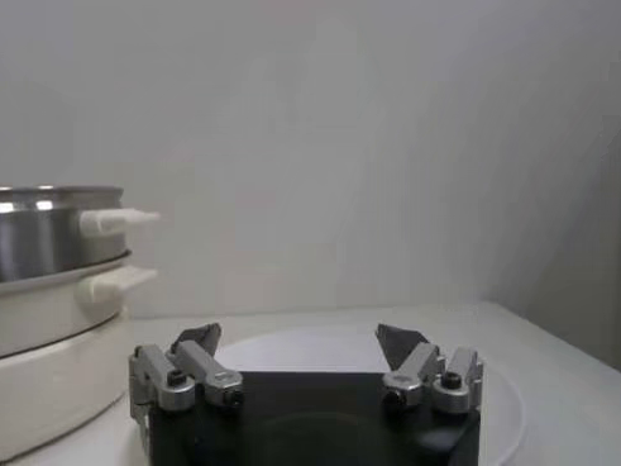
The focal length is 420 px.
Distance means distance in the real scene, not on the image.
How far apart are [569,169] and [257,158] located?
1.683ft

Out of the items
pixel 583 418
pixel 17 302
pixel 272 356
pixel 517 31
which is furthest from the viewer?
pixel 517 31

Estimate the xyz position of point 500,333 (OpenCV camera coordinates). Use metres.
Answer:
(0.252, 0.134, 0.569)

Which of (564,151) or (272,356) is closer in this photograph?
(272,356)

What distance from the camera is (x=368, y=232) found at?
0.713 meters

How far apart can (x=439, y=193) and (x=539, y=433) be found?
16.97 inches

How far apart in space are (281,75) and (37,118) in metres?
0.434

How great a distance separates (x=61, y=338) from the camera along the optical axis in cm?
34.3

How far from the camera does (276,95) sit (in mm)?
687

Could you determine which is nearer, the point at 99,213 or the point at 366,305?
the point at 99,213

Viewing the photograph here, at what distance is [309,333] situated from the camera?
0.511 meters

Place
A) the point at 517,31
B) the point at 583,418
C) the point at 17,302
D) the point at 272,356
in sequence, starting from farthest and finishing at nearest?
1. the point at 517,31
2. the point at 272,356
3. the point at 583,418
4. the point at 17,302

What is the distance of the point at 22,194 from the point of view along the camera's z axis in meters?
0.315

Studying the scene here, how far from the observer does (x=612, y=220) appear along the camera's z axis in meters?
0.716

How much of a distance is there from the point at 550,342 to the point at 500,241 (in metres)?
0.225

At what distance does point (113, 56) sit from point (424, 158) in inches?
21.76

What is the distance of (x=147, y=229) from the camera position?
0.707 m

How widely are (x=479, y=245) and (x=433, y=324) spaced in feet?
0.610

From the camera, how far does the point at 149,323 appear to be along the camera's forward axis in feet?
2.266

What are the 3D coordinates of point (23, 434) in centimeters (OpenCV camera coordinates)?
(-23.0, 16.2, 31.3)

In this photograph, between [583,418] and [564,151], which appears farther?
[564,151]

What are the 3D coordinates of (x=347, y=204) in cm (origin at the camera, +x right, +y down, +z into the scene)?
(6.0, -4.8, 70.7)

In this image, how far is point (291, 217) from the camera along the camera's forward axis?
709 mm
